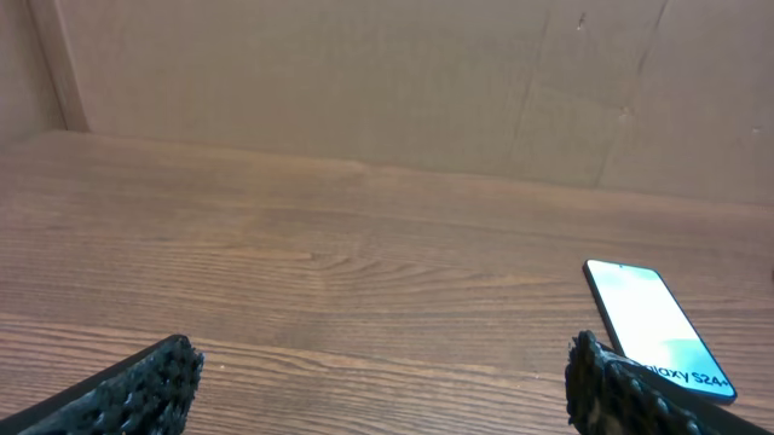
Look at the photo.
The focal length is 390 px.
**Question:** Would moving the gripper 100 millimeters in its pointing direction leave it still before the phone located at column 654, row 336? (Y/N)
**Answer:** Y

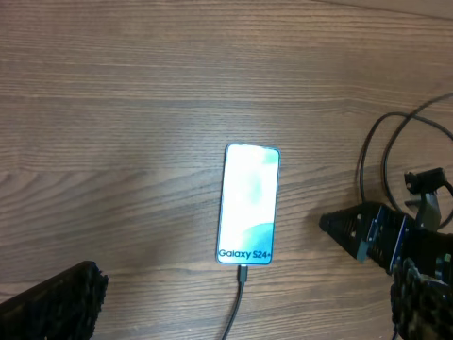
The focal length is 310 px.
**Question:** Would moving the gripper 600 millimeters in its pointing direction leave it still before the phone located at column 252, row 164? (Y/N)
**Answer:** N

